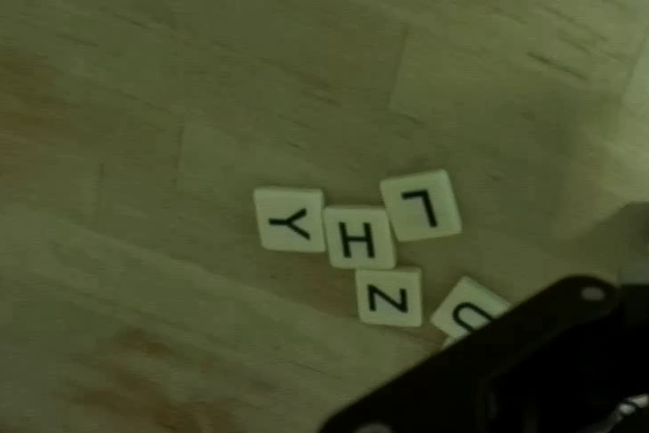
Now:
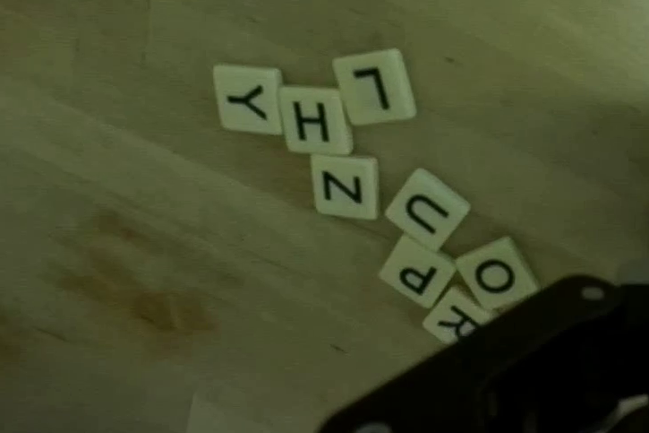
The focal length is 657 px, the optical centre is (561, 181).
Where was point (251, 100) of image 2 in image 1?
[293, 222]
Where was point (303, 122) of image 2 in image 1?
[348, 240]
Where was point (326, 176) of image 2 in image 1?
[371, 289]
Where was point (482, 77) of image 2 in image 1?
[527, 193]
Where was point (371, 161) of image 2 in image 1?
[416, 274]
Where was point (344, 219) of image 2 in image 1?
[388, 327]
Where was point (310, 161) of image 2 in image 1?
[354, 276]
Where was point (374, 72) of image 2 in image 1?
[423, 193]
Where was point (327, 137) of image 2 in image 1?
[372, 254]
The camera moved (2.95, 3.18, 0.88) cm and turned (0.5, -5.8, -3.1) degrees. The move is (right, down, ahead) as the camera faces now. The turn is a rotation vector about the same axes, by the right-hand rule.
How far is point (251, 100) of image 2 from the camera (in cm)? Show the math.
Same point in image 1: (293, 222)
Lens distortion: small
Without the rotation = (293, 222) rotated by (-0.5, 5.8, 3.1) degrees = (366, 214)
Disparity in x = 366 - 251 = 115 px
Pixels from centre = 366 - 561 = -195 px
Depth = (focal length * move right - pixels from centre * move ahead) / disparity = (657 * 2.95 - (-195) * 0.88) / 115 = (1938.15 - (-171.6)) / 115 = 2109.75 / 115 = 18.3 cm
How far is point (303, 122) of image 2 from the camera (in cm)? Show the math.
Same point in image 1: (348, 240)
Lens distortion: small
Without the rotation = (348, 240) rotated by (-0.5, 5.8, 3.1) degrees = (416, 235)
Disparity in x = 416 - 303 = 113 px
Pixels from centre = 416 - 561 = -145 px
Depth = (focal length * move right - pixels from centre * move ahead) / disparity = (657 * 2.95 - (-145) * 0.88) / 113 = (1938.15 - (-127.6)) / 113 = 2065.75 / 113 = 18.3 cm
